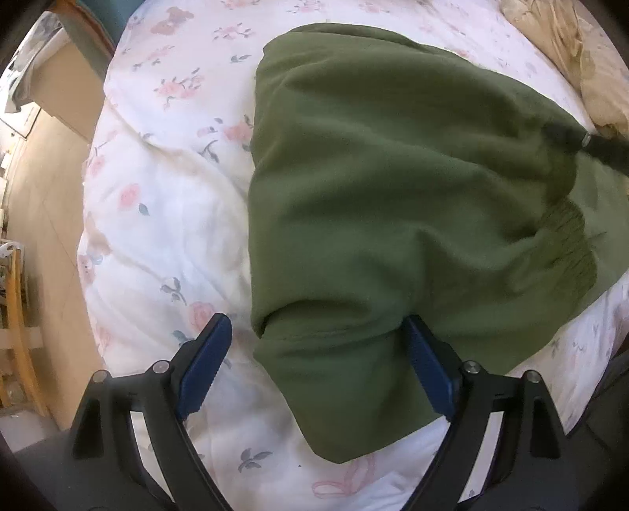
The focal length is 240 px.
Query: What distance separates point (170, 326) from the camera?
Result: Relative to the camera, point (170, 326) sits at a depth of 11.6 cm.
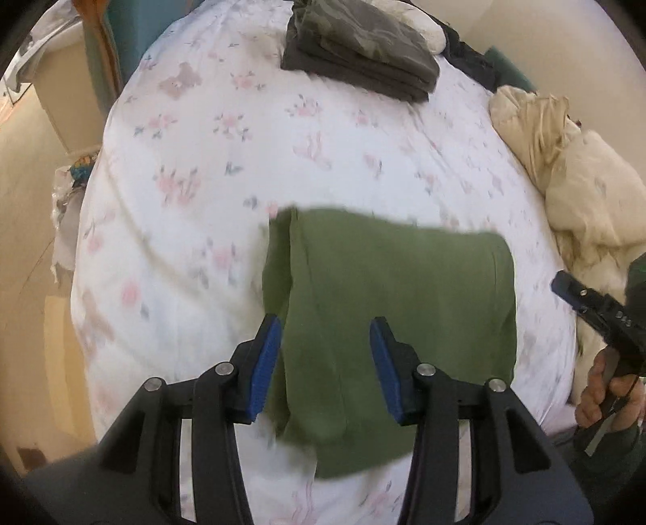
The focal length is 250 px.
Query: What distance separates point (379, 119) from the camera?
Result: Relative to the camera, point (379, 119) sits at a depth of 34.3 cm.
